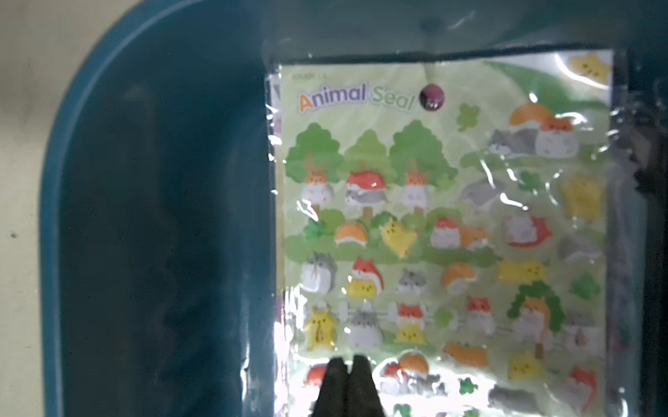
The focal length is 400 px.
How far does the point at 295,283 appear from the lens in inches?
5.40

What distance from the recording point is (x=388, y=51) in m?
0.12

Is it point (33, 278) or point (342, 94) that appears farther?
point (33, 278)

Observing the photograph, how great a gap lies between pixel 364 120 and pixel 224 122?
0.157 feet

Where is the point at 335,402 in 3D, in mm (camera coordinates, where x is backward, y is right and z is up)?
(-83, 0, -35)

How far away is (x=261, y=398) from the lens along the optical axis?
0.520 feet

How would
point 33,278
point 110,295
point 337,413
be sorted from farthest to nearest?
point 33,278
point 110,295
point 337,413

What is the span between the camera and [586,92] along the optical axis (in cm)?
11.0

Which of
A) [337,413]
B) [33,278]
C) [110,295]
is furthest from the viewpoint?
[33,278]

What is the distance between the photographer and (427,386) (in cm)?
13.6

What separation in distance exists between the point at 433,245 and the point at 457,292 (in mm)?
16

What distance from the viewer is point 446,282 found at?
128mm

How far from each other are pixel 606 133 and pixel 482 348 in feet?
0.23

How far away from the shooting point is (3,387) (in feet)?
0.61

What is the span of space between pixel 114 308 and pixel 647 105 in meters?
0.16

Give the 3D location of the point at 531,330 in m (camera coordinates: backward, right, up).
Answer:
(-0.127, 0.062, -0.035)

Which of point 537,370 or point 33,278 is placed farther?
point 33,278

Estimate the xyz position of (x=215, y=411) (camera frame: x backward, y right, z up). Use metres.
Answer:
(-0.153, -0.042, -0.067)

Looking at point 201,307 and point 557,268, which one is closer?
point 557,268

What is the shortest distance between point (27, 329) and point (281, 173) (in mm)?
136

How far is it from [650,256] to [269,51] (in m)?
0.13

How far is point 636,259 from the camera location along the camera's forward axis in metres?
0.12

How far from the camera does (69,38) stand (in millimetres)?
160
